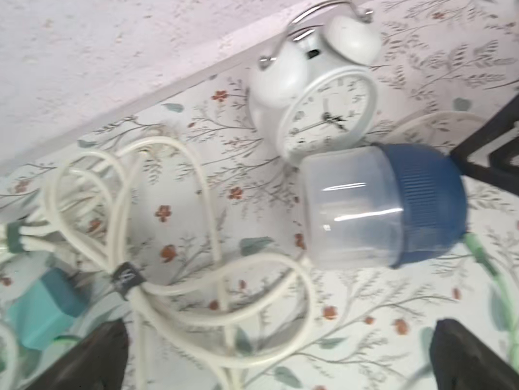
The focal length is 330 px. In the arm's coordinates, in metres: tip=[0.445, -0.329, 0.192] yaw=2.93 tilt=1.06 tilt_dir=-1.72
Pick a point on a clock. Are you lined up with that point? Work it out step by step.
Clock: at (312, 84)
Spot straight below the gripper: (313, 365)
Error right in the picture ≈ 0.010 m
Error up in the picture ≈ 0.146 m
Picture right, in the arm's axes = (cos(yaw), sin(yaw)) = (cos(2.93), sin(2.93)) = (-0.978, 0.210)
Picture up, in the arm's axes = (-sin(yaw), cos(yaw)) = (-0.210, -0.978)
Move = error right × picture right + error up × picture up = 0.010 × (-0.978, 0.210) + 0.146 × (-0.210, -0.978) = (-0.040, -0.141) m
New position = tip + move = (0.445, -0.329) + (-0.040, -0.141) = (0.405, -0.470) m
Distance to move = √((-0.040)² + (-0.141)²) = 0.147 m
Lined up (within 0.02 m)? 0.147 ≥ 0.02, so no
